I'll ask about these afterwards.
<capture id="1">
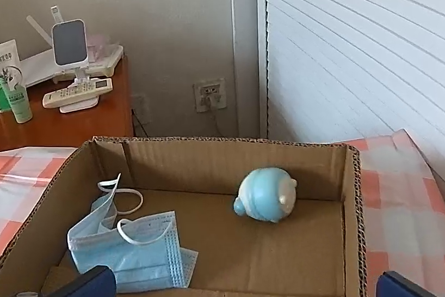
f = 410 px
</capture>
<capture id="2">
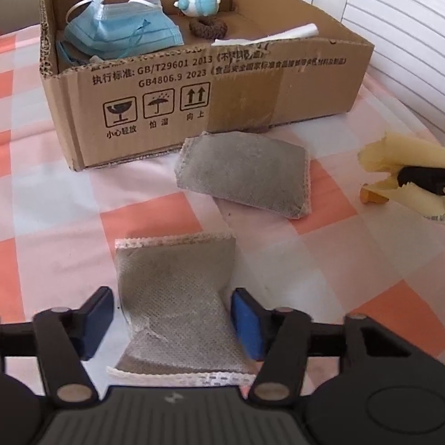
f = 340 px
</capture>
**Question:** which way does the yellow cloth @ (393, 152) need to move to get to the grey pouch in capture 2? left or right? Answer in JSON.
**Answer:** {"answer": "left"}

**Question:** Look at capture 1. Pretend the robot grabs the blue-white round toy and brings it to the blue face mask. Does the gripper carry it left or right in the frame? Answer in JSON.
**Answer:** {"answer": "left"}

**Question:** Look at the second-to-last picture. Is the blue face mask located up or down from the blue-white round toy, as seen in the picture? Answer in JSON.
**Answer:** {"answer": "down"}

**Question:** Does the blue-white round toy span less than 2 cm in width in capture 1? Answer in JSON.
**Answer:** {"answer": false}

